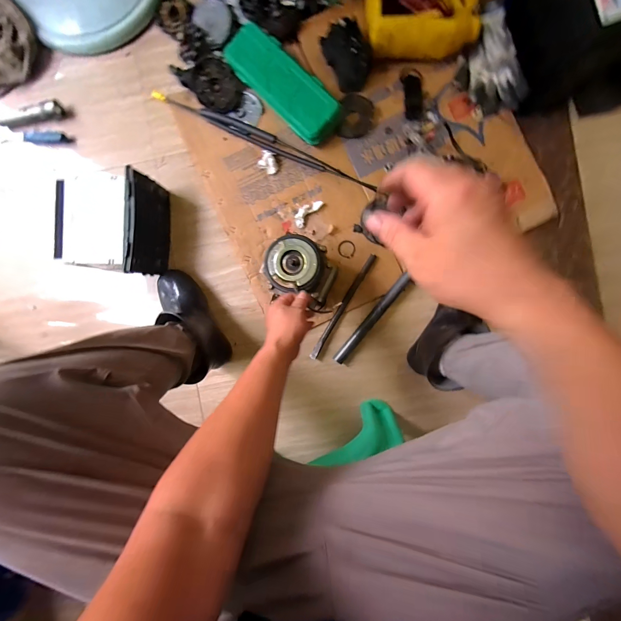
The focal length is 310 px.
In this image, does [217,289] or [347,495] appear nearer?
[347,495]

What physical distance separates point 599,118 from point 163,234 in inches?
40.49

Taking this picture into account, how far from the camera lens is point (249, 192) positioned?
712 millimetres

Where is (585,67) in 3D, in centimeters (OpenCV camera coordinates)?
(51.7, -45.7, 57.4)

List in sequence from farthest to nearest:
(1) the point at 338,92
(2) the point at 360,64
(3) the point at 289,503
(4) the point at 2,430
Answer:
(1) the point at 338,92
(2) the point at 360,64
(3) the point at 289,503
(4) the point at 2,430

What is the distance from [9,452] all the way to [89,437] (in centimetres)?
5.9

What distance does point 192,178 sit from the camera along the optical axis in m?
0.722

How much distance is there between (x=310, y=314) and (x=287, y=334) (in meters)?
0.098

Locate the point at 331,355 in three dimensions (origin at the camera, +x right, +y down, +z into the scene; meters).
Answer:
(0.051, 0.106, 0.722)

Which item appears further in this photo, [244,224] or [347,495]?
[244,224]

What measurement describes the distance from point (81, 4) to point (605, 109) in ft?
4.090

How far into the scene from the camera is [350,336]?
72.1cm

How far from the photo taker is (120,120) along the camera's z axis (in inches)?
29.50

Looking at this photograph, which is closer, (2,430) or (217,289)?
(2,430)

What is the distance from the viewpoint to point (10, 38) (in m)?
0.727

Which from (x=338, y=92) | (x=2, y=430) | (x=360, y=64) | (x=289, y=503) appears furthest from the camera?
(x=338, y=92)

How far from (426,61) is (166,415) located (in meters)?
0.863

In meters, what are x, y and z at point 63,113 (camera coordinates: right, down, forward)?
(-0.605, -0.483, 0.750)

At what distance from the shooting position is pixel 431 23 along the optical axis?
599 mm

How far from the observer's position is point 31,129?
0.747 meters

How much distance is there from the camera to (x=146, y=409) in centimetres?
34.5

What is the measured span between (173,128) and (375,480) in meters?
0.839

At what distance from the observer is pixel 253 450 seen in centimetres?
31.8
